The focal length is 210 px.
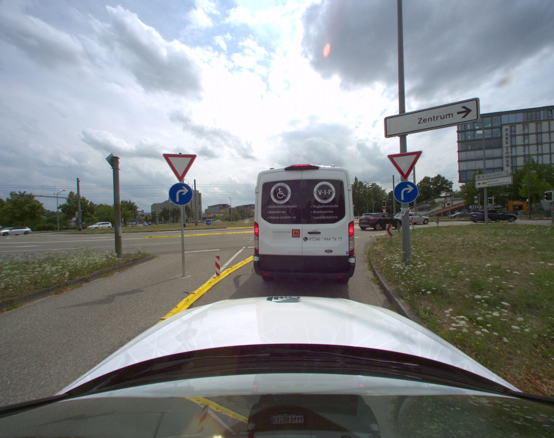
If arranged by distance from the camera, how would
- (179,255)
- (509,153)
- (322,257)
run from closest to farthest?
(322,257)
(179,255)
(509,153)

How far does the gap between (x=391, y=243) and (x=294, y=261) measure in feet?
20.7

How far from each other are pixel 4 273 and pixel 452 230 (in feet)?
69.2

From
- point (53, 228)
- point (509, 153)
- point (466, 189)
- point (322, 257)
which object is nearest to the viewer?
point (322, 257)

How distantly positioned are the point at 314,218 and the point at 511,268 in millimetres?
5095

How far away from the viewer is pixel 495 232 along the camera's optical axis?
13205mm

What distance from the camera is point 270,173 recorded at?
412cm

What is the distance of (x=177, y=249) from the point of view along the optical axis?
10250 millimetres

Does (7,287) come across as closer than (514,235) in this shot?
Yes

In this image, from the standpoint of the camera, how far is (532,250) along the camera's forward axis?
675 cm

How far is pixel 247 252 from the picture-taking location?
868 cm

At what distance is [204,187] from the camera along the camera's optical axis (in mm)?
5714

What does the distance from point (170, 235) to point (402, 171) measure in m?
18.5

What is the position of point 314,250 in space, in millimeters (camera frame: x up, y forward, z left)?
(-599, 3884, -637)

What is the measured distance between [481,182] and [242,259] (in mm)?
23878

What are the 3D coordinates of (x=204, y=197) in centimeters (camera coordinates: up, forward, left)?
(55, 568, 209)

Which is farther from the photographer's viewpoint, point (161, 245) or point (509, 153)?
point (509, 153)

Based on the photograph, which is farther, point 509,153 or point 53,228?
point 53,228

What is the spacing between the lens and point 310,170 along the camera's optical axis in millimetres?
4037

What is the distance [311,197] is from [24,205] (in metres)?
72.1

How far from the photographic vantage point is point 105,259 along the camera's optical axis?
6.50 meters

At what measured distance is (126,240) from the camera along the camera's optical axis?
15.1 metres

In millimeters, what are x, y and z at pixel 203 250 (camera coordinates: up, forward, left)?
(-1510, 9573, 3568)
